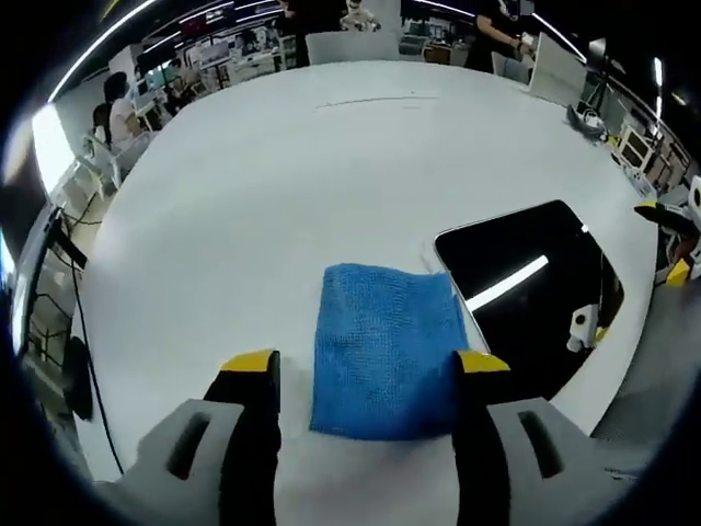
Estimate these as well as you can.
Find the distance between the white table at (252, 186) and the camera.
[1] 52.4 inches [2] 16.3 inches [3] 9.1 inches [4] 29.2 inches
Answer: [3]
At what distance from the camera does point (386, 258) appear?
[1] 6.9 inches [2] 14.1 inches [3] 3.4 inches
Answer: [1]
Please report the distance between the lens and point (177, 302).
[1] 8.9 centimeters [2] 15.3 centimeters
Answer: [2]
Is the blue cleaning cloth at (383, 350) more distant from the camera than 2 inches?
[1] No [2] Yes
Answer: [2]
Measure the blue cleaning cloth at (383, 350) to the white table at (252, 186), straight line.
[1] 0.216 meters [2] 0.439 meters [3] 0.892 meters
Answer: [1]
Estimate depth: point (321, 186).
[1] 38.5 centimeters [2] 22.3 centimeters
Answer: [2]
